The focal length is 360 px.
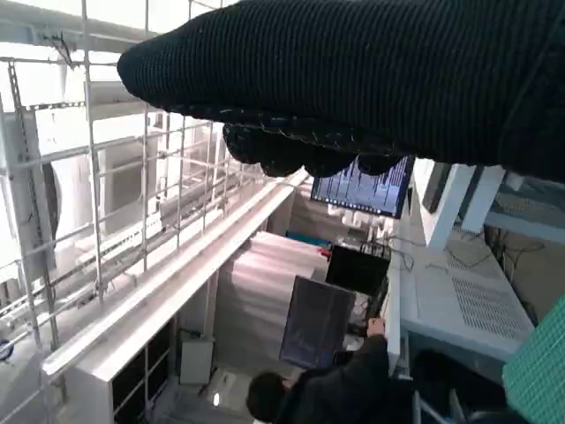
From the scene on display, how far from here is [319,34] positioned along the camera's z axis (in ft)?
0.201

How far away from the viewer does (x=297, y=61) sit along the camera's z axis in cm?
6.3

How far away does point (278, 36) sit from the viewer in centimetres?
6.3

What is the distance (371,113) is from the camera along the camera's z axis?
62 millimetres

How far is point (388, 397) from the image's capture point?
1.187 metres

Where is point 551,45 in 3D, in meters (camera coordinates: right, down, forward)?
(0.038, -0.023, 0.049)

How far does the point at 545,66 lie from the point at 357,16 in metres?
0.029

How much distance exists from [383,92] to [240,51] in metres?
0.028

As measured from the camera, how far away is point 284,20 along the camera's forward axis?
6.3 cm

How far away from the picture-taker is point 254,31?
0.214 ft

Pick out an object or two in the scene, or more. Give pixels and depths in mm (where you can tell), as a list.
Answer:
- person [335, 392]
- glove [371, 79]: 59 mm

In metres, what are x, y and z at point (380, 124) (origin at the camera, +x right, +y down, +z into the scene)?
(0.017, -0.015, 0.062)

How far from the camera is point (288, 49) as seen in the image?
0.206 ft
